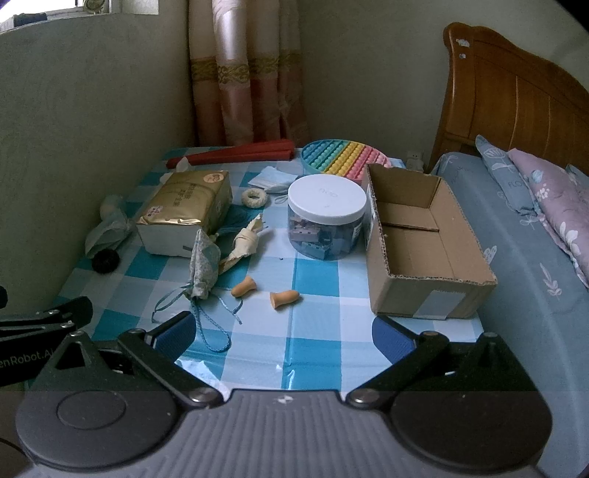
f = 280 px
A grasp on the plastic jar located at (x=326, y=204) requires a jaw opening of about 8.7 cm.
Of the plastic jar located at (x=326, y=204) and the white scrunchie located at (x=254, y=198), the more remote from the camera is the white scrunchie.
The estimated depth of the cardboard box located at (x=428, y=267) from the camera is 32.6 cm.
